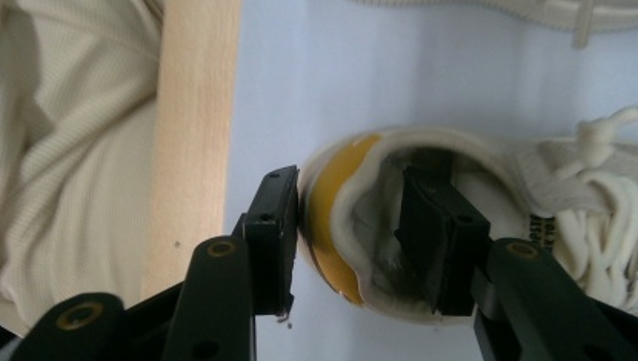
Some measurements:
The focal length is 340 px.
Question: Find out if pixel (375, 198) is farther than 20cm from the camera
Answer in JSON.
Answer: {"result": false}

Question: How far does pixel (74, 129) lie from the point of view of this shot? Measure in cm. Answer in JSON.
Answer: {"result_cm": 22.5}

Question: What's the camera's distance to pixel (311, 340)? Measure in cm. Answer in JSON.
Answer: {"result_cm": 15.3}

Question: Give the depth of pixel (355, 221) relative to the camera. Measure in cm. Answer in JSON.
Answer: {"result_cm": 10.5}

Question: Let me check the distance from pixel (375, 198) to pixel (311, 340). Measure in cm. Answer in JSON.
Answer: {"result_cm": 8.0}

